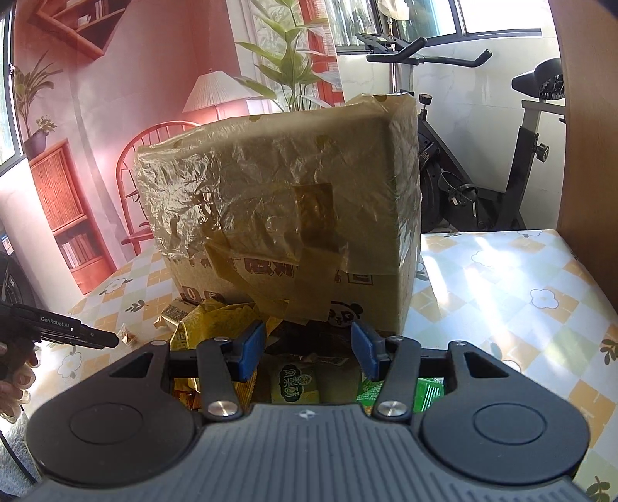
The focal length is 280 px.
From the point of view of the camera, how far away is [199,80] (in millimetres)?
781

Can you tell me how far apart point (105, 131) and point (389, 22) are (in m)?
1.538

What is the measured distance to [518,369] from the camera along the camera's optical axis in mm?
196

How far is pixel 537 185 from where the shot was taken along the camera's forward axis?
0.833 metres

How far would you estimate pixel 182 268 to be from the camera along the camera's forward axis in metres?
0.327

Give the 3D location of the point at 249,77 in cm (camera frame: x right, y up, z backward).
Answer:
(-19.9, 61.1, -84.4)

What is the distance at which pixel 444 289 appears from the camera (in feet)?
1.059

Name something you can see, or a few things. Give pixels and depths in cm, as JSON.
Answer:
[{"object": "exercise bike", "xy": [520, 164], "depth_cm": 66.3}, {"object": "box", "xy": [286, 209], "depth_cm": 21.7}, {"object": "green-labelled packet", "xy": [295, 380], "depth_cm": 23.5}]

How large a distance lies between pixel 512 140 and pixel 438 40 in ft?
2.219

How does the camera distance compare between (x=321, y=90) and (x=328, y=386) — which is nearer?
(x=328, y=386)

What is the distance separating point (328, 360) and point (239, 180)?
178 mm

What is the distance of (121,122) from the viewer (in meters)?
0.731

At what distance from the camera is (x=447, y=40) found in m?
0.994

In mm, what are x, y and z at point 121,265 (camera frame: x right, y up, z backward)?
(-690, -42, -909)

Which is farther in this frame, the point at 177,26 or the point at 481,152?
the point at 481,152

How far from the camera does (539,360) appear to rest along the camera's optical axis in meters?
0.193

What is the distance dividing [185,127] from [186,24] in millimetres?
388

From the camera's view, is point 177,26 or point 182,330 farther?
point 177,26
